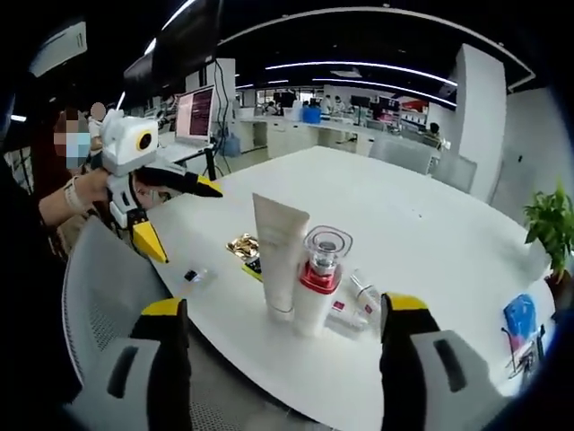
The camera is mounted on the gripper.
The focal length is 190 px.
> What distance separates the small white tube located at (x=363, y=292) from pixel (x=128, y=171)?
37.3 centimetres
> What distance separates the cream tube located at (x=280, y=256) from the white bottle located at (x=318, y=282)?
4.5 centimetres
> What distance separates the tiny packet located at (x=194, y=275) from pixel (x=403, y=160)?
133.8 centimetres
